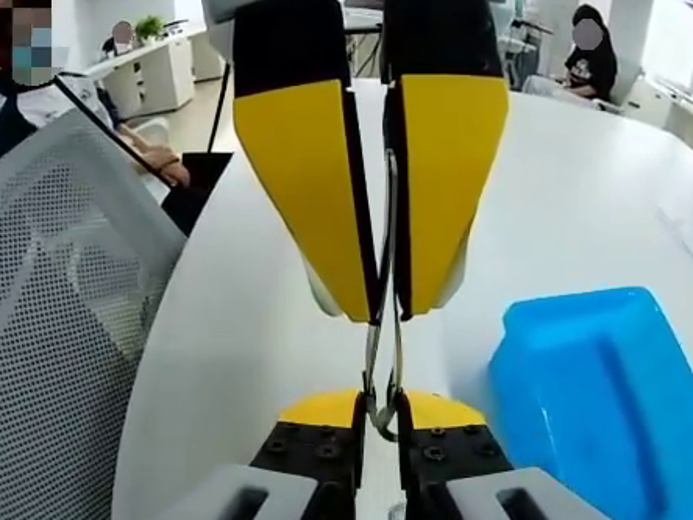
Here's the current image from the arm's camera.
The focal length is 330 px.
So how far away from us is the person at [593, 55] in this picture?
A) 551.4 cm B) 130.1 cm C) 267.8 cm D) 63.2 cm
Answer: B
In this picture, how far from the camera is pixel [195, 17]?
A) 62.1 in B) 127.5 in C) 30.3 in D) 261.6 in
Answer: B
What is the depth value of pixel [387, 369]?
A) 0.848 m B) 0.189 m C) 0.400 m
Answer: B
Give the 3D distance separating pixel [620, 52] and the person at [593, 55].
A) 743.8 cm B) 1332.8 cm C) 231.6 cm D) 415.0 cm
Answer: C
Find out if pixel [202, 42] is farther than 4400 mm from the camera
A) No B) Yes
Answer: A
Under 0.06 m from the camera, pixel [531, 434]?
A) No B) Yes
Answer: A
